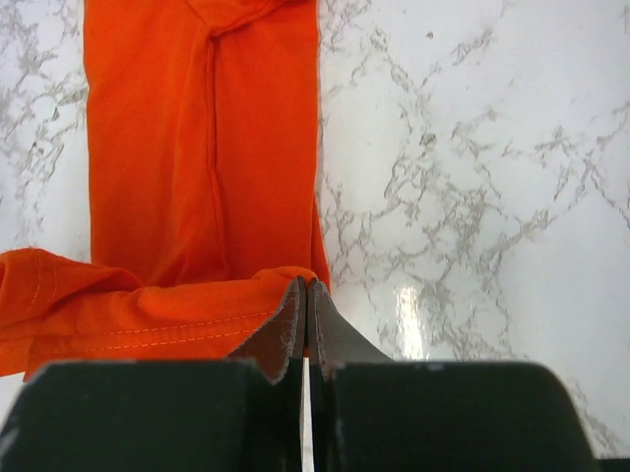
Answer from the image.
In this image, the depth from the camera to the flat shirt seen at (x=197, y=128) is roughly 11.1 in.
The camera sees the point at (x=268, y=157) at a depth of 11.0 in.
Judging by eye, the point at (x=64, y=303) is 6.9 in from the camera.
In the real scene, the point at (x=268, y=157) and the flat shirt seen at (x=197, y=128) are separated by 2.3 in, point to point.
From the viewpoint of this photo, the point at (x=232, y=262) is 10.9 in away.
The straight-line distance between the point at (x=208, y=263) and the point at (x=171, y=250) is 1.1 in.
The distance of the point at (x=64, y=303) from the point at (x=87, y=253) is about 5.3 in.
